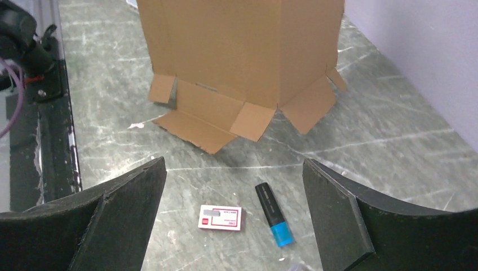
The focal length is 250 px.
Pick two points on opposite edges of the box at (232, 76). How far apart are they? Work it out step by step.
Real size ≈ 37.4 cm
Opposite edges: (154, 76), (340, 76)
Size in pixels = 340 - 154 = 186 px
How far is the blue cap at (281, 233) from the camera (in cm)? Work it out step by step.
Real size ≈ 3.3 cm
Opposite edges: (277, 224), (286, 244)
Size in pixels = √((286 - 277)² + (244 - 224)²) = 22 px
Distance = focal length × real size / size in pixels = 250 × 3.3 / 22 = 37.5 cm
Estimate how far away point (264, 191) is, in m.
0.42
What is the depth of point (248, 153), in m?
0.47
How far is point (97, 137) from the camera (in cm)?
48.9
